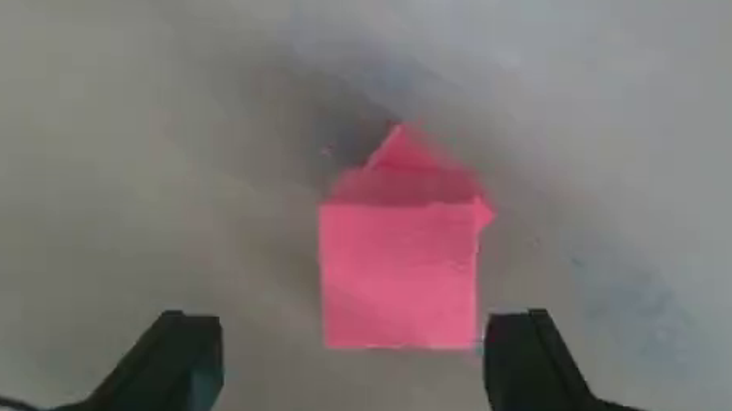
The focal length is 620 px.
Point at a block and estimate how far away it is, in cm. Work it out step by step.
Location: (402, 259)
Edges: (319, 235), (479, 238)
Span in the image = sqrt((479 - 319)^2 + (238 - 235)^2) = 160 px
True span: about 6.2 cm
Distance = focal length * true span / span in the image = 620 * 6.2 / 160 = 24.0 cm
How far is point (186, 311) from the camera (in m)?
0.378
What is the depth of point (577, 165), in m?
0.355
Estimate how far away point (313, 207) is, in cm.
36.5
